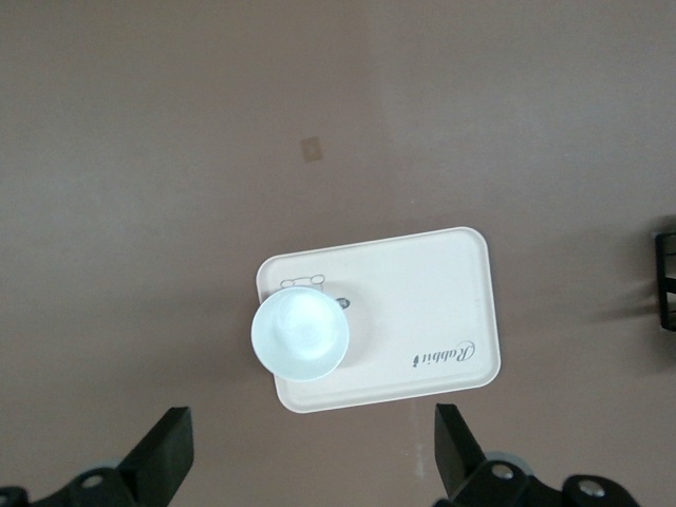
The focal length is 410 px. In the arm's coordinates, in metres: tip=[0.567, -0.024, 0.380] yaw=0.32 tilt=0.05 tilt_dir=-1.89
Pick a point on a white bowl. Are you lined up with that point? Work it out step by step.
White bowl: at (299, 327)
Spot straight below the gripper: (342, 268)
Gap right in the image ≈ -0.058 m
Gap up in the image ≈ -0.076 m
Image right, in the arm's axes = (cos(yaw), sin(yaw)) = (cos(0.32), sin(0.32)) = (0.949, 0.315)
Image up, in the arm's axes = (-sin(yaw), cos(yaw)) = (-0.315, 0.949)
Move = gap right × image right + gap up × image up = -0.058 × (0.949, 0.315) + (-0.076) × (-0.315, 0.949) = (-0.031, -0.090) m
Goal = tip + move = (0.567, -0.024) + (-0.031, -0.090) = (0.536, -0.114) m
Distance to move = √((-0.031)² + (-0.090)²) = 0.095 m
Lined up (within 0.02 m)? 0.095 ≥ 0.02, so no
